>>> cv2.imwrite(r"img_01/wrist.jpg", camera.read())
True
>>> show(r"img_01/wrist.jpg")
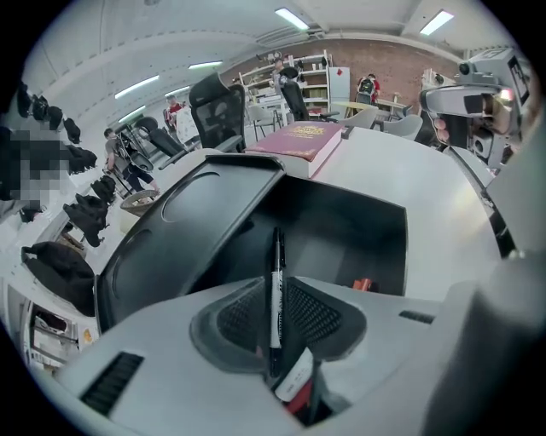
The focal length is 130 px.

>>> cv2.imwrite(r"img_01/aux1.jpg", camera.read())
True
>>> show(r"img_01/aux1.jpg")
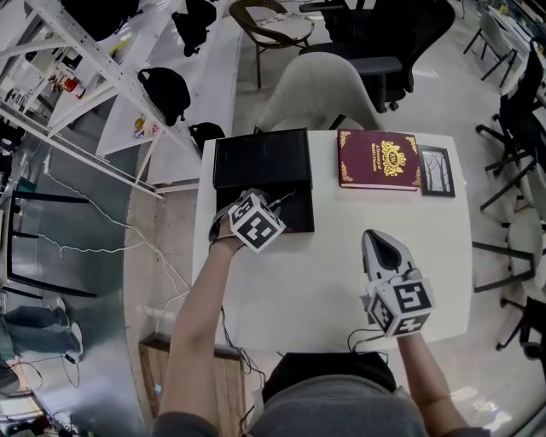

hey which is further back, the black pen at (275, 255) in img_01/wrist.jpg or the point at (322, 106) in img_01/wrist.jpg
The point at (322, 106) in img_01/wrist.jpg
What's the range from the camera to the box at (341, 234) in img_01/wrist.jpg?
Roughly 136 mm
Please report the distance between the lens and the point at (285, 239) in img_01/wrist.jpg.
Roughly 149 mm
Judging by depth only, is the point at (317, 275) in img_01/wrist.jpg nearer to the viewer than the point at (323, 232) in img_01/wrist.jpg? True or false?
True
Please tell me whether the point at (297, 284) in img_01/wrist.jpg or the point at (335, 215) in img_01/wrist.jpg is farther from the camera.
The point at (335, 215) in img_01/wrist.jpg
